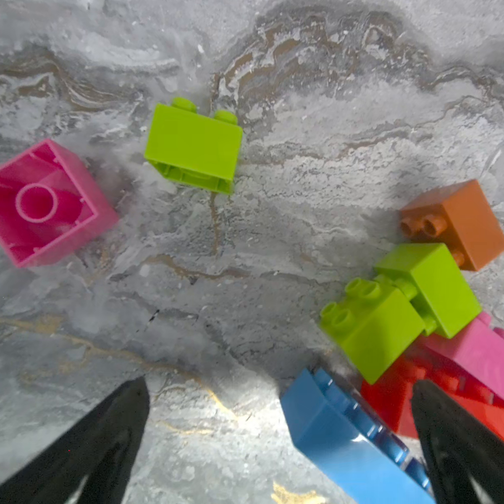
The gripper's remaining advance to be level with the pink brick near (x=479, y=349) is 2.3 cm.
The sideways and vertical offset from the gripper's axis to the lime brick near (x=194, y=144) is 3.1 cm left and 7.0 cm up.
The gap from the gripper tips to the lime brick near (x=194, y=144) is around 8.8 cm.
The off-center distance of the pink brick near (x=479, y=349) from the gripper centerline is 8.3 cm right.
